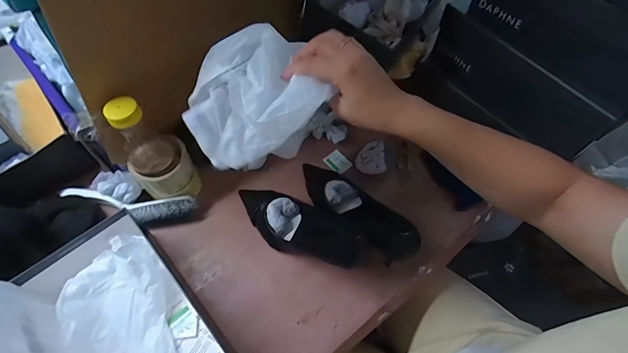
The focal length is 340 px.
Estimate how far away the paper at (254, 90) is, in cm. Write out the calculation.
Opposite edges: (185, 123), (305, 42)
True span across the view ≈ 16.3 cm
Span in pixels = √((305 - 185)² + (123 - 42)²) = 145 px
Distance = focal length · true span / span in pixels = 340 · 16.3 / 145 = 38.2 cm
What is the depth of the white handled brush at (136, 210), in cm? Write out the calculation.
Opposite edges: (61, 196), (197, 206)
True span across the view ≈ 21.9 cm
Span in pixels = √((197 - 61)² + (206 - 196)²) = 136 px
Distance = focal length · true span / span in pixels = 340 · 21.9 / 136 = 54.7 cm
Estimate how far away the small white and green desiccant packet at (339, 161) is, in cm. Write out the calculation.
Opposite edges: (329, 154), (346, 170)
True span across the view ≈ 4.3 cm
Span in pixels = √((346 - 329)² + (170 - 154)²) = 23 px
Distance = focal length · true span / span in pixels = 340 · 4.3 / 23 = 63.6 cm
